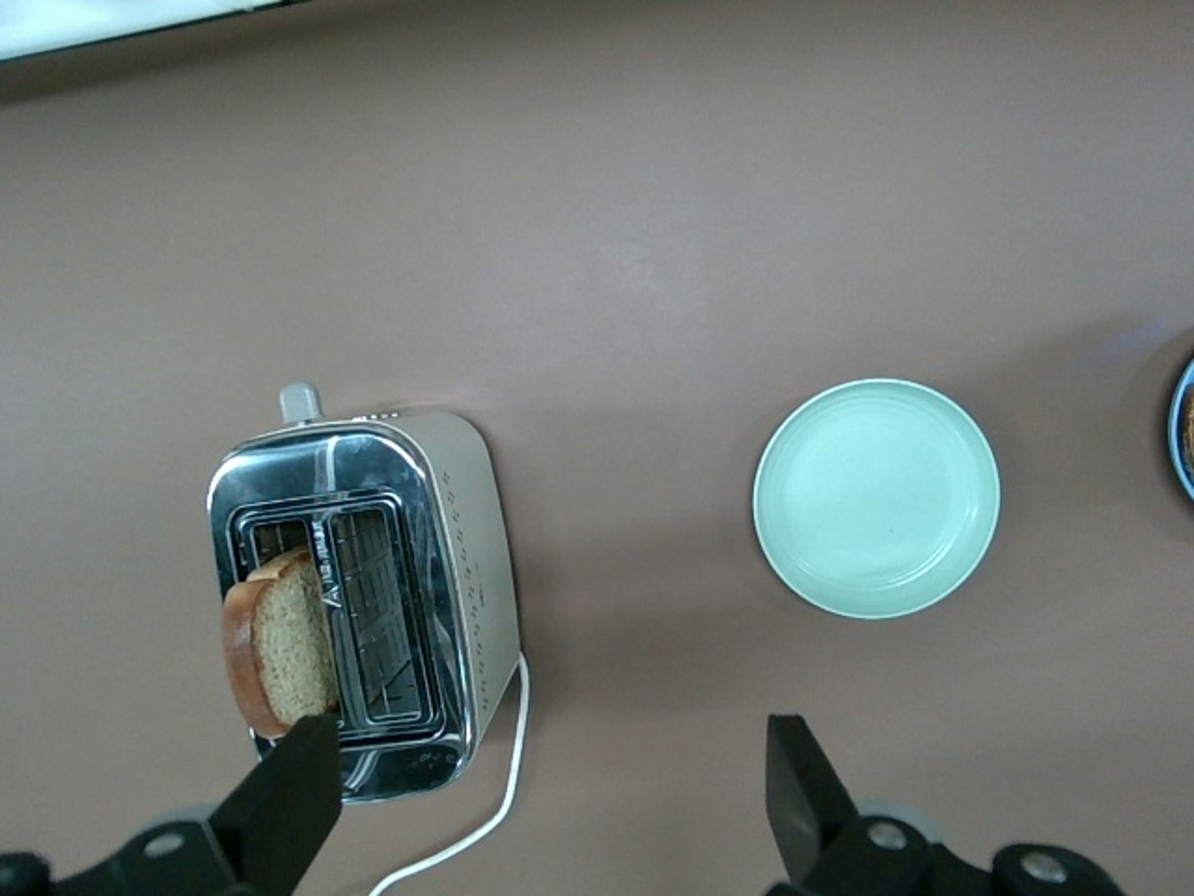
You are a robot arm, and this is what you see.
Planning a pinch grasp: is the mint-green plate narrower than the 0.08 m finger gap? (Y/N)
N.
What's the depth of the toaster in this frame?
About 0.447 m.
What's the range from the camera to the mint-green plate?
About 0.602 m.
